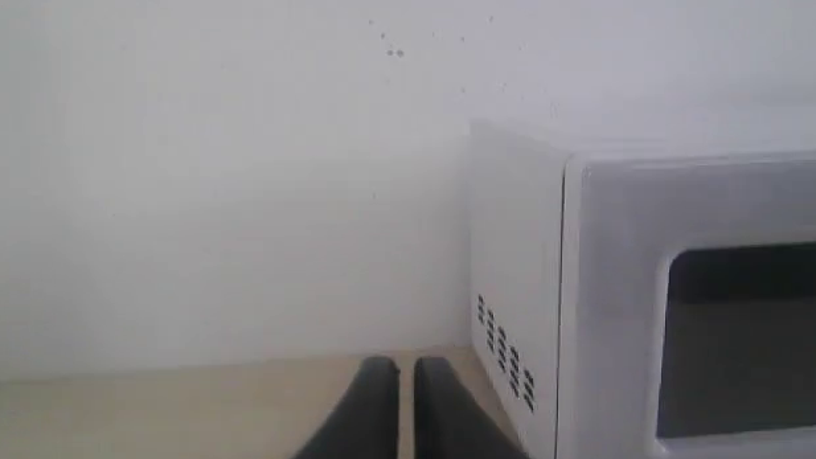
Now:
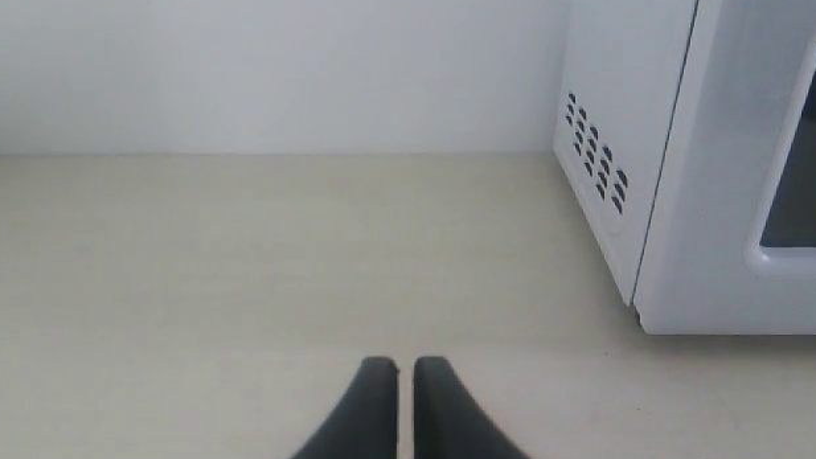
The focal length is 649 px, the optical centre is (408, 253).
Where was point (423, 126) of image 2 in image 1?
[347, 330]
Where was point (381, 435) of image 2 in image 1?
on the gripper
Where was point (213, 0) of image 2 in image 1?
[143, 230]
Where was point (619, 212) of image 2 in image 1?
[531, 409]
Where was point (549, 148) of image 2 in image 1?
[467, 343]
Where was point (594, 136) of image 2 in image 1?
[502, 337]
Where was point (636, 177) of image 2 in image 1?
[540, 378]
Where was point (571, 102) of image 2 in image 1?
[481, 304]
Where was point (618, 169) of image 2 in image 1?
[525, 370]
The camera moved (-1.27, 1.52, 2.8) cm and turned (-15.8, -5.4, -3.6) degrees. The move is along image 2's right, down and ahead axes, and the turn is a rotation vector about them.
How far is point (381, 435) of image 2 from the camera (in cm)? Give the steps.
In image 1: it moves with the camera, so can't triangulate
Depth by eye ≈ 8.8 cm
